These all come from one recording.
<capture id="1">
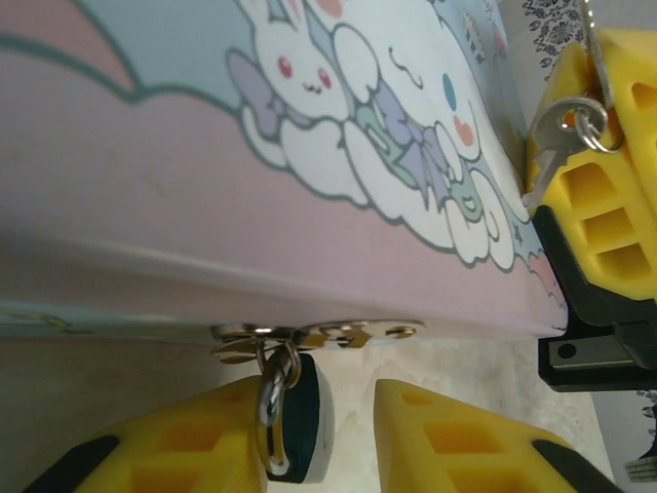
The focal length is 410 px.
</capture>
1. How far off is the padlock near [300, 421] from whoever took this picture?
0.084 meters
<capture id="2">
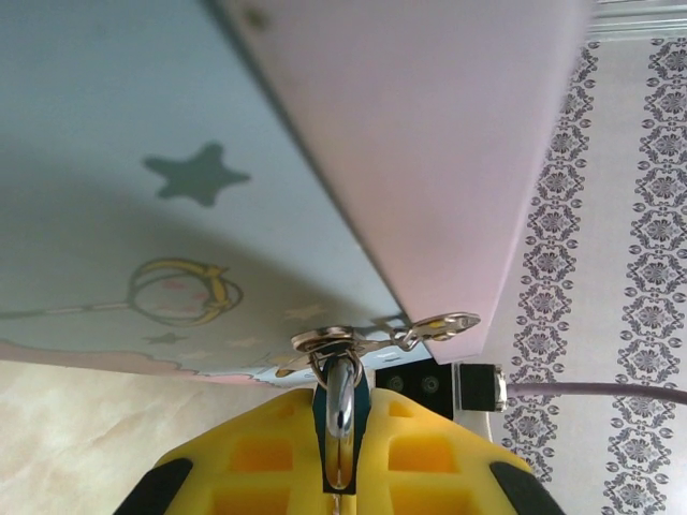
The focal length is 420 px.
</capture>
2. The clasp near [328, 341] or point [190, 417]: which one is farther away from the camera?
Point [190, 417]
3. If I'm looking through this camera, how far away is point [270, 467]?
0.072 meters
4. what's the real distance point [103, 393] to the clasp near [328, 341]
0.102 meters
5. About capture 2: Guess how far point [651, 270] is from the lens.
0.572 meters
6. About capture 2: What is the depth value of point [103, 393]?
0.140 meters
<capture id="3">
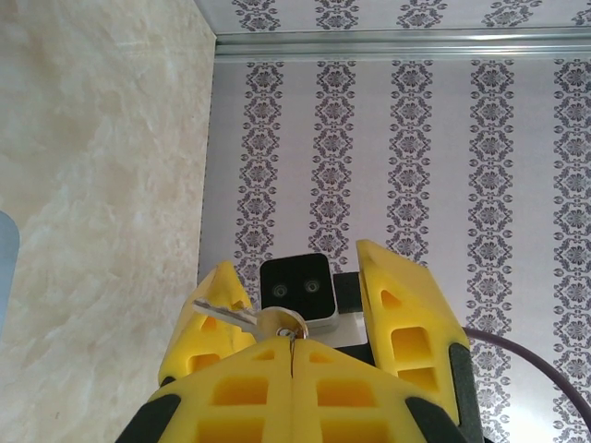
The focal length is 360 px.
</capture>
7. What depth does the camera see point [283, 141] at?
0.665 meters
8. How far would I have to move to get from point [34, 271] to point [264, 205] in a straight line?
0.426 meters
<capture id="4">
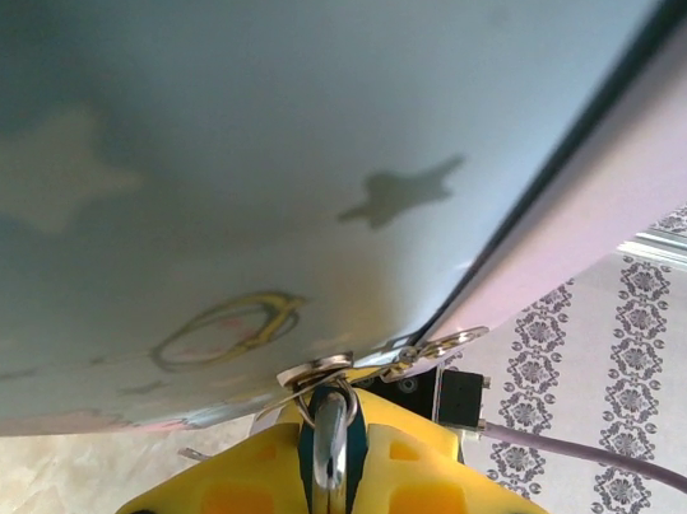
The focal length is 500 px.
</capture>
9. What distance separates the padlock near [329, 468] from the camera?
0.068 meters
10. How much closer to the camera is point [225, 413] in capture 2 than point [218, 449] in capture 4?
0.241 meters
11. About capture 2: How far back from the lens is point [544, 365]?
0.603 meters
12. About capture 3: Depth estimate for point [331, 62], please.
0.665 meters
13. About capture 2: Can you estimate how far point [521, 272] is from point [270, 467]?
0.623 meters
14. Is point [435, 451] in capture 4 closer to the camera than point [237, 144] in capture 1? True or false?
False
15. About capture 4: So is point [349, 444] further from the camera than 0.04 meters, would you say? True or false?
True
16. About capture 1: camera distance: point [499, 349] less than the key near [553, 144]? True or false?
False
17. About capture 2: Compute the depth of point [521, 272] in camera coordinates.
0.625 meters
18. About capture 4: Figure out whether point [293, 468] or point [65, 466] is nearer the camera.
Point [293, 468]
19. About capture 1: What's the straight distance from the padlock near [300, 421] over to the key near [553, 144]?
0.086 meters
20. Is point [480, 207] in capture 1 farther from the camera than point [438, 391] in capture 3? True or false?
False
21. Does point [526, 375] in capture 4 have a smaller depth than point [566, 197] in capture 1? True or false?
False
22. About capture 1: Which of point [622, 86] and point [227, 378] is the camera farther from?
Point [227, 378]
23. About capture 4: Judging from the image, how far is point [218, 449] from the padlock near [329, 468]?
0.429 meters
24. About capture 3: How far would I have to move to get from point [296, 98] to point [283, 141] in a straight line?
0.085 meters
